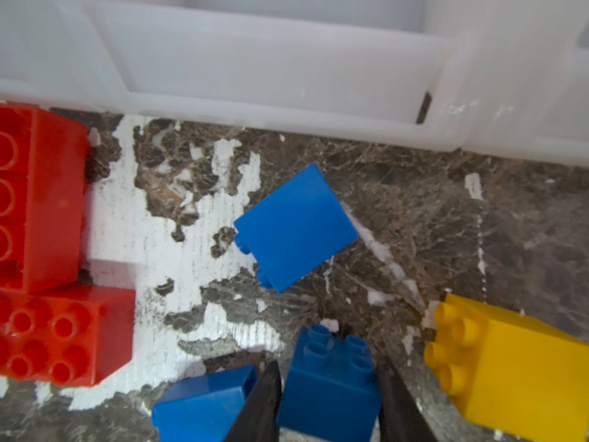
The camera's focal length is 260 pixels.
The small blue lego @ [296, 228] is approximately 0.038 meters in width.
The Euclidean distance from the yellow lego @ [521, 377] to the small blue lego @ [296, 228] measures 0.087 meters.
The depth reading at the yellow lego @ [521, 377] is 0.081 meters.
